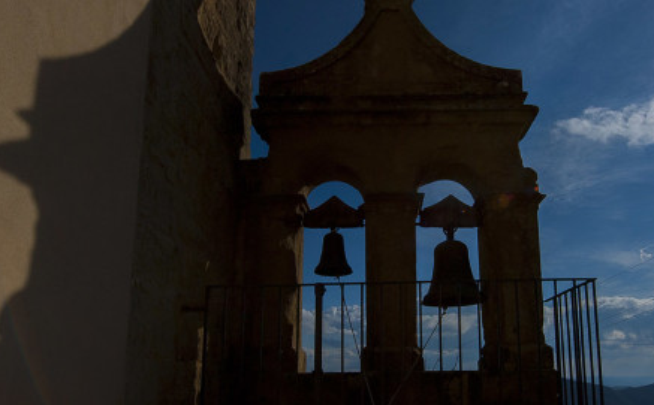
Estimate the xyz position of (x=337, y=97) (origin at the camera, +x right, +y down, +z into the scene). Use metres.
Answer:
(0.11, -1.03, 6.93)

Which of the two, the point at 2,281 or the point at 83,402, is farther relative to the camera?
the point at 83,402

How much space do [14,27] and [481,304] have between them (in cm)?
467

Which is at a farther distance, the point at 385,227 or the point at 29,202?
the point at 385,227

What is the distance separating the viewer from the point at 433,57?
712 cm

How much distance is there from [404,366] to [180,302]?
6.95 feet

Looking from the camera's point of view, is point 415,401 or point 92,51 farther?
point 415,401

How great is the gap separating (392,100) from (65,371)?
13.5 feet

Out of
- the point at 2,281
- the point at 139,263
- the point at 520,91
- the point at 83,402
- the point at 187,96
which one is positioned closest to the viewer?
the point at 2,281

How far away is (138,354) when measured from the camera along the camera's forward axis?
4.63 m

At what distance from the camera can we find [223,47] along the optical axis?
7.15 m

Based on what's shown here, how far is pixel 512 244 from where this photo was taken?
21.6 ft

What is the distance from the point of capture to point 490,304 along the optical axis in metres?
6.56

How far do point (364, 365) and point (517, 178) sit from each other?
2.27 meters

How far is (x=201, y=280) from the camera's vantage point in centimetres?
592

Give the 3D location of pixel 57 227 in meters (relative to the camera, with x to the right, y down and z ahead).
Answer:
(-1.39, 0.13, 3.80)

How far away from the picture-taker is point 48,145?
3706mm

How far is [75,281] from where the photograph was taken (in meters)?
3.94

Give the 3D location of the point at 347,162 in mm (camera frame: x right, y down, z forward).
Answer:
(212, -399, 6923)

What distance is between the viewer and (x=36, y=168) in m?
3.60

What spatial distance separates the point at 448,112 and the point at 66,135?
396 cm

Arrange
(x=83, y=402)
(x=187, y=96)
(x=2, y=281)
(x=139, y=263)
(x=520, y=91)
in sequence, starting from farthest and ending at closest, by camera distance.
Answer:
1. (x=520, y=91)
2. (x=187, y=96)
3. (x=139, y=263)
4. (x=83, y=402)
5. (x=2, y=281)

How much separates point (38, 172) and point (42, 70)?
519 mm
